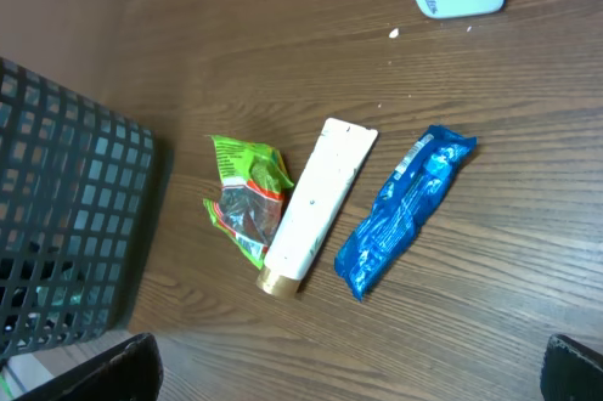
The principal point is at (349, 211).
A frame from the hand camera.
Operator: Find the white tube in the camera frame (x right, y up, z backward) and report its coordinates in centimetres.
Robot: (-0.4, 8.1, -45.3)
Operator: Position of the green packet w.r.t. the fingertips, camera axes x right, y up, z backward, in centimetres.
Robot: (-12.7, 3.2, -39.3)
